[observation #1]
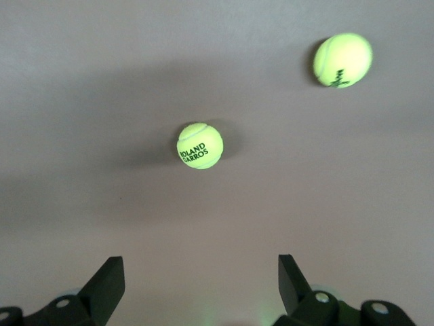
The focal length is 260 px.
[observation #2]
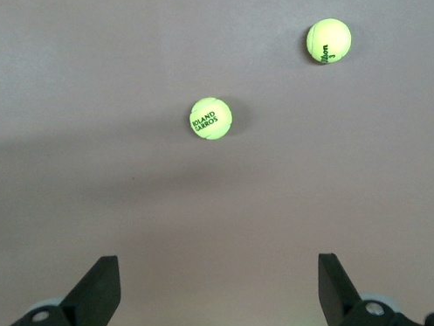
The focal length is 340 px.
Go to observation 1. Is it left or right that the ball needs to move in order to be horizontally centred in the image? left
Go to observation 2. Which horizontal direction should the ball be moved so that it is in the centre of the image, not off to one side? left
